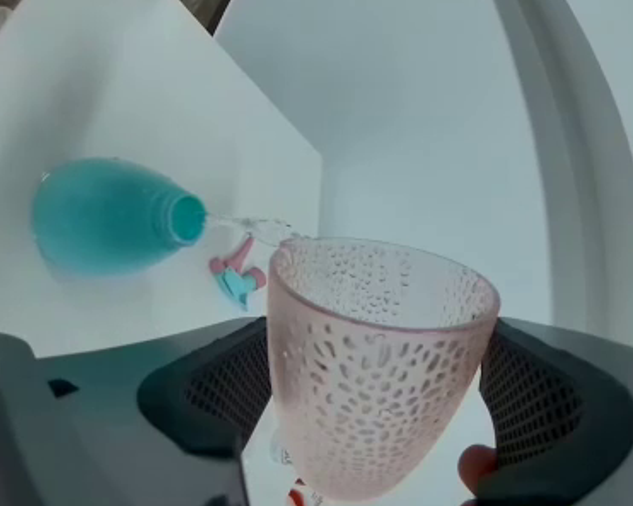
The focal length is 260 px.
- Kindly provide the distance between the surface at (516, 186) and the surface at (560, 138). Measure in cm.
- 21 cm.
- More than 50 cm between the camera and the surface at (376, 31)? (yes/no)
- Yes.
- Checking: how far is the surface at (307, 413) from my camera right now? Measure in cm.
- 8 cm.
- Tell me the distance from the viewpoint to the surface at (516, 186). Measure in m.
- 0.50 m.
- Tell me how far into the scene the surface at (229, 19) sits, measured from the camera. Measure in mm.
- 991 mm.
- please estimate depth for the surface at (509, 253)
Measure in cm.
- 51 cm.
